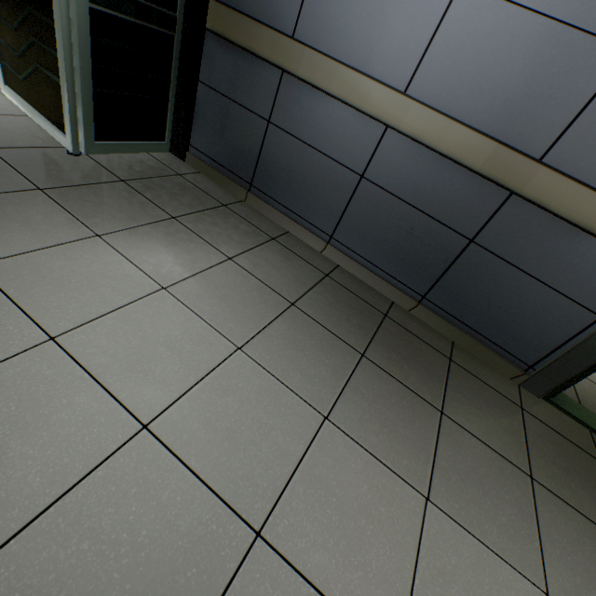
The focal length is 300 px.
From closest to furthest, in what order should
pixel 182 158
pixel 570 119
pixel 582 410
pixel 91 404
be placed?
1. pixel 91 404
2. pixel 570 119
3. pixel 582 410
4. pixel 182 158

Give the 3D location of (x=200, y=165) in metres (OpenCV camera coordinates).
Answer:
(-0.86, -1.17, 2.62)

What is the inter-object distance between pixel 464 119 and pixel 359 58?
27.9 inches

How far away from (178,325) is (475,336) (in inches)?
76.2

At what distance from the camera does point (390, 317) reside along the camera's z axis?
2.08 metres

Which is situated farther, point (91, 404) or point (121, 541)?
point (91, 404)

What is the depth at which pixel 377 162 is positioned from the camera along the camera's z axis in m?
1.94

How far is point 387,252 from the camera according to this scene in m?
2.15

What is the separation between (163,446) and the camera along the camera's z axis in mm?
992

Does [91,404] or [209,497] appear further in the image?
[91,404]

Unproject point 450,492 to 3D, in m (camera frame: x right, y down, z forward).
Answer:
(0.64, 0.82, 1.26)

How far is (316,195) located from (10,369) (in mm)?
1938

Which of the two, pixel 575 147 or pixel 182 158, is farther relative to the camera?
pixel 182 158

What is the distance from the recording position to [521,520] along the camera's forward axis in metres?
1.29

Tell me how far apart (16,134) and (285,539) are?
9.37 feet

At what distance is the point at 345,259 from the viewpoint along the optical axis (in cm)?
231

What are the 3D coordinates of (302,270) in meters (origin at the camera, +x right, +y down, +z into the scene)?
(0.03, -0.19, 2.10)

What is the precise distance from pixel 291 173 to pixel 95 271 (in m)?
1.49

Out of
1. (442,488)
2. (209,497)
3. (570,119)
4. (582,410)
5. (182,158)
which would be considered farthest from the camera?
(182,158)

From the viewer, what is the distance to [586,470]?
5.49ft

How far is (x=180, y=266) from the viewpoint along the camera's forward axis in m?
1.66

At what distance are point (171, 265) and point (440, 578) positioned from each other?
1.75 metres

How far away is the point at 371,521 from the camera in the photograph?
1.06 meters
